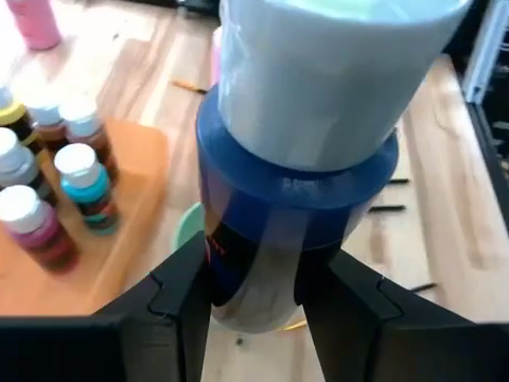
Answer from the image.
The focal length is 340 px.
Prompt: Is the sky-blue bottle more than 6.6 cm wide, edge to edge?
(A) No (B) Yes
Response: A

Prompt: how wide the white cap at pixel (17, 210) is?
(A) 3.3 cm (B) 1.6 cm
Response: A

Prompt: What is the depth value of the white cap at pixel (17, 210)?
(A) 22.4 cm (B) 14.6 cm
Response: A

